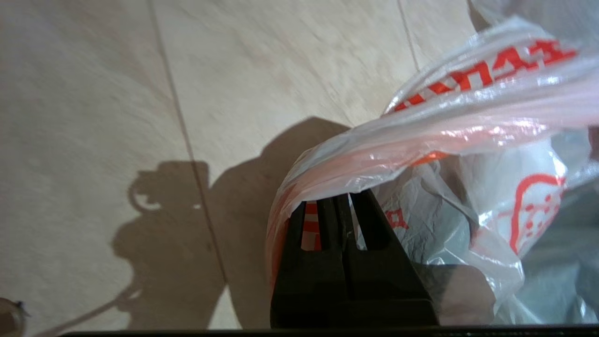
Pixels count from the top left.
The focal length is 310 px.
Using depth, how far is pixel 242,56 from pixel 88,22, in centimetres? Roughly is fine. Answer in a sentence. The segment joining pixel 242,56 and pixel 88,22 has a length of 16 centimetres.
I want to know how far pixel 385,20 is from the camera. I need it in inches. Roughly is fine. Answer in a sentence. The distance from the camera to pixel 385,20 is 15 inches.
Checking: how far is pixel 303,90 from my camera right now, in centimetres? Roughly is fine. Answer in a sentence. The depth of pixel 303,90 is 36 centimetres.
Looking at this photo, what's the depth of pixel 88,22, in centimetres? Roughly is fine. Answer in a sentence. Pixel 88,22 has a depth from the camera of 32 centimetres.
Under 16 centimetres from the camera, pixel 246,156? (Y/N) N
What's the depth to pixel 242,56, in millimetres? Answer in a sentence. Pixel 242,56 appears at a camera distance of 350 millimetres.
